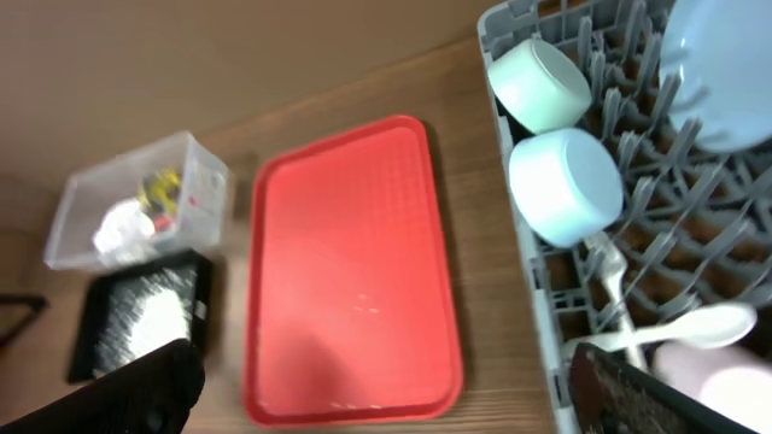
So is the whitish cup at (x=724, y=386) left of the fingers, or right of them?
Right
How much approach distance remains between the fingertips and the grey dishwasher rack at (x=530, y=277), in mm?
232 mm
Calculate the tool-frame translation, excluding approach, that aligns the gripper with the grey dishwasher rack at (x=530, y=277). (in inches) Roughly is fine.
5 in right, 5 in down
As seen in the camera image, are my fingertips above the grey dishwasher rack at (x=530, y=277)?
No
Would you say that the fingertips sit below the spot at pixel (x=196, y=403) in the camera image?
No
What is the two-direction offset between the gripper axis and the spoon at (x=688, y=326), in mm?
246 mm right, 140 mm down
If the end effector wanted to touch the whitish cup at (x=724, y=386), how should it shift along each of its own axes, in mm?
239 mm right, 151 mm down, 128 mm forward
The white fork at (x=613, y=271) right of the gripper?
Yes
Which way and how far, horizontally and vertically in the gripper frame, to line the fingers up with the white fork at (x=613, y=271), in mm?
219 mm right, 131 mm down
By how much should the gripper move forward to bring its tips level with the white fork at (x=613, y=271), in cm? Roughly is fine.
25 cm
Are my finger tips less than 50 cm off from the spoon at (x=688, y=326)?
Yes
